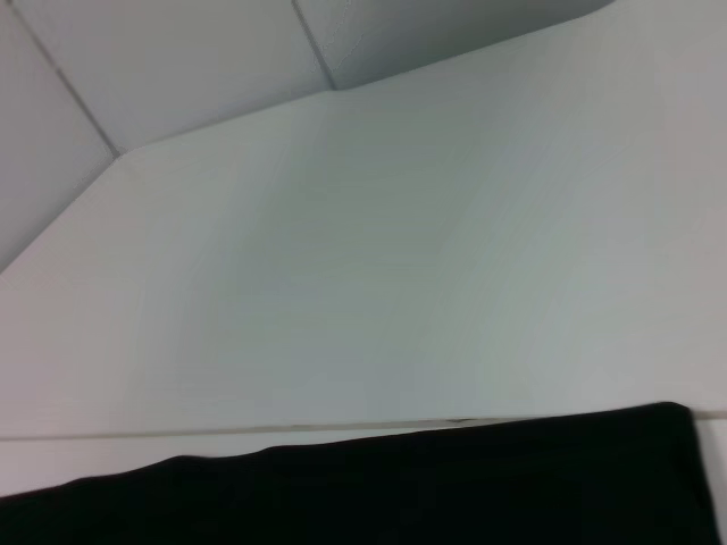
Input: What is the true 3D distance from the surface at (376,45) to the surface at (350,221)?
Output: approx. 37.8 cm
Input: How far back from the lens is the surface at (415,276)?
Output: approx. 53.7 cm
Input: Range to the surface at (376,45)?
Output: approx. 92.8 cm
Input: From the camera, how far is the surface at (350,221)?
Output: approx. 65.2 cm
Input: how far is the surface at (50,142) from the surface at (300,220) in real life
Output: approx. 55.5 cm
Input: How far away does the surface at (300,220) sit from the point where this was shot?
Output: approx. 69.8 cm
